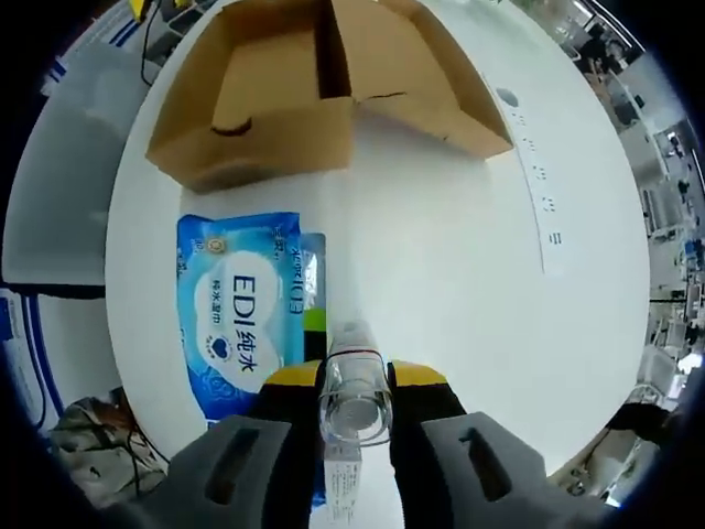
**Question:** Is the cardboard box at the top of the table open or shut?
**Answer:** The cardboard box is open.

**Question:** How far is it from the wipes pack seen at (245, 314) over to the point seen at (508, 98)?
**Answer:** 16.5 inches

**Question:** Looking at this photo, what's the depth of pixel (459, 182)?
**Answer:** 8.0 inches

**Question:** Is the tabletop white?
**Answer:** Yes, the tabletop is white.

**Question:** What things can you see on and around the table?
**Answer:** I can see an open cardboard box, a blue wipes pack, a clear bottle-like object between the gripper's jaws, and a white strip with dark markings.

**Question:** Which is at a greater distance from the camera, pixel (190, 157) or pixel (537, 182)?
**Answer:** pixel (537, 182)

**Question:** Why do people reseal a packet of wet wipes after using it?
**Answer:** To keep them from drying out.

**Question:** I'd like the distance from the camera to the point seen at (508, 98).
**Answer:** 8.7 inches

